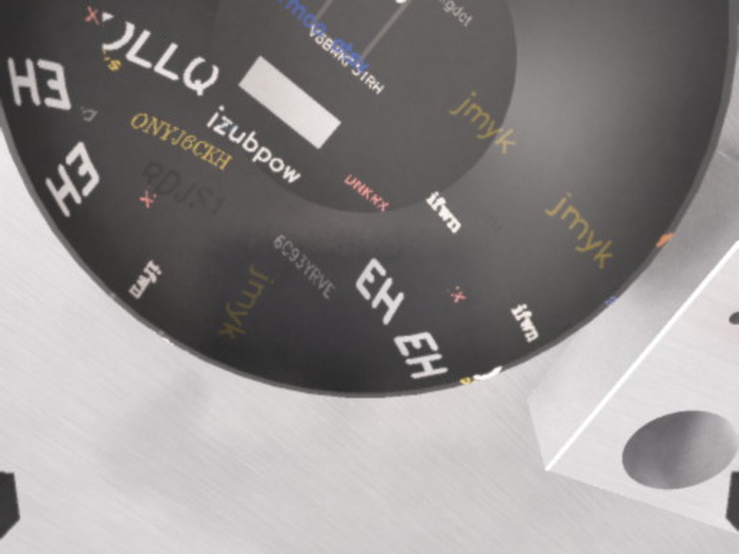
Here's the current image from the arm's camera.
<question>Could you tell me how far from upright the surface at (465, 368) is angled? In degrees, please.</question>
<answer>10</answer>
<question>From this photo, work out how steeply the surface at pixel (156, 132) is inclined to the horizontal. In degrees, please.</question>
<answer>44</answer>
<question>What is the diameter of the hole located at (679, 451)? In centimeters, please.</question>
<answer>3.4</answer>
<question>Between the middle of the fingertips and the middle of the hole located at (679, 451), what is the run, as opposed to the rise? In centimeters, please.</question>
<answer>11.5</answer>
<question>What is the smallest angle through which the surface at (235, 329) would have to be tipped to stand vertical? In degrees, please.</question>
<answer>24</answer>
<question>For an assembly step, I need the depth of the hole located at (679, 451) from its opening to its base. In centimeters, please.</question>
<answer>2.6</answer>
